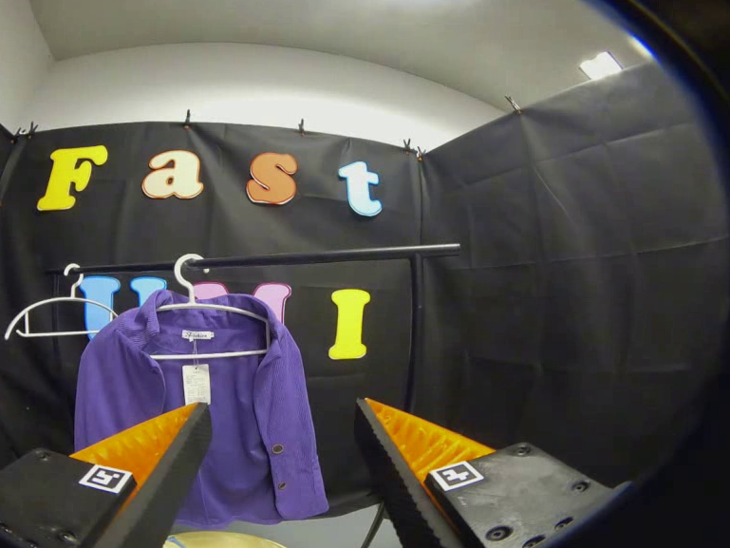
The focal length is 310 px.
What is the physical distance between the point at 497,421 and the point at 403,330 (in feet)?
1.934

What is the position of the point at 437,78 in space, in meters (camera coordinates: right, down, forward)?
(0.684, -1.645, 1.862)

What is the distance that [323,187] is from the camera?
44.83 inches

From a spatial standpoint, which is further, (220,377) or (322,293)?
(322,293)

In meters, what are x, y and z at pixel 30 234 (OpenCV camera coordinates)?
(-1.126, -0.158, 0.563)

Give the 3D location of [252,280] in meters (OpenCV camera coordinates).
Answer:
(-0.374, 0.027, 0.976)

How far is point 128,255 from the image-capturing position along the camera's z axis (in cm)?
76.7

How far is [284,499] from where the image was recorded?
1.521 ft

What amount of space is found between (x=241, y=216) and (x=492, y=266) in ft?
3.087

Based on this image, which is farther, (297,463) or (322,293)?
(322,293)

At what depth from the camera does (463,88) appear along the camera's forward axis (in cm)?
197.0

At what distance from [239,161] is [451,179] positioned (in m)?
0.900

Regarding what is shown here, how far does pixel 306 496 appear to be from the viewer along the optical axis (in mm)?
495

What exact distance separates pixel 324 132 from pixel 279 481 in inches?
55.17

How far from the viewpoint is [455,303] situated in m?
1.210

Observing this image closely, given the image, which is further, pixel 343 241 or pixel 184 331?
pixel 343 241

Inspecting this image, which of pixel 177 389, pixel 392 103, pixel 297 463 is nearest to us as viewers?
pixel 177 389

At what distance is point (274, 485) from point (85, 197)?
1146 mm

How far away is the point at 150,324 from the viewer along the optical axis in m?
0.332

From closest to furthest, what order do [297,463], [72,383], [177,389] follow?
[177,389] → [297,463] → [72,383]

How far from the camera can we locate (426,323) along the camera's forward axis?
1283 millimetres

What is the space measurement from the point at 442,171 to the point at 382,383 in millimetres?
1075

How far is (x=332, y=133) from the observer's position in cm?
123.3
